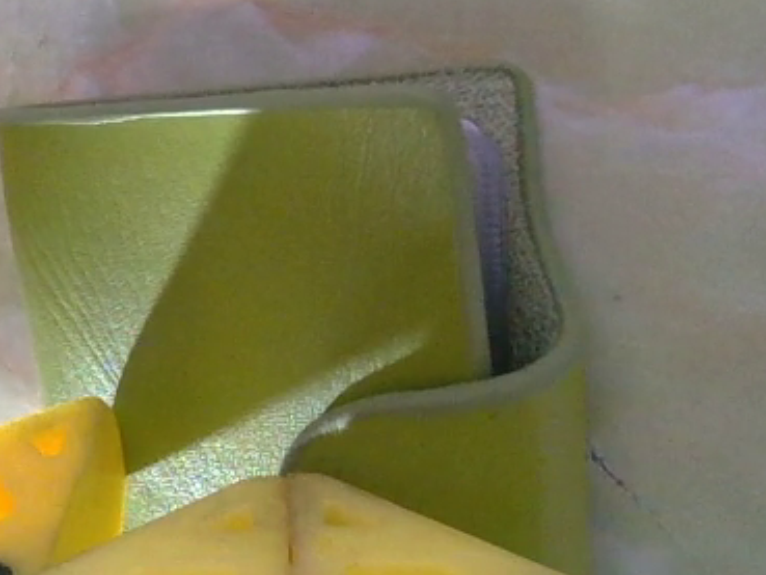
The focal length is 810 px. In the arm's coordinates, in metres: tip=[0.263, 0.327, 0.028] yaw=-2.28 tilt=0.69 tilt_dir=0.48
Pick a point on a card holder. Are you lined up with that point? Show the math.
Card holder: at (229, 237)
Spot straight below the gripper: (375, 450)
Error right in the image ≈ -0.010 m
Error up in the image ≈ 0.031 m
Image right, in the arm's axes = (cos(yaw), sin(yaw)) = (cos(-2.28), sin(-2.28)) = (-0.651, -0.759)
Image up, in the arm's axes = (-sin(yaw), cos(yaw)) = (0.759, -0.651)
Move = error right · image right + error up · image up = -0.010 · (-0.651, -0.759) + 0.031 · (0.759, -0.651) = (0.030, -0.013) m
New position = tip + move = (0.263, 0.327) + (0.030, -0.013) = (0.293, 0.314) m
Length of the move = √(0.030² + (-0.013)²) = 0.033 m
Lined up (within 0.02 m)? 0.033 ≥ 0.02, so no
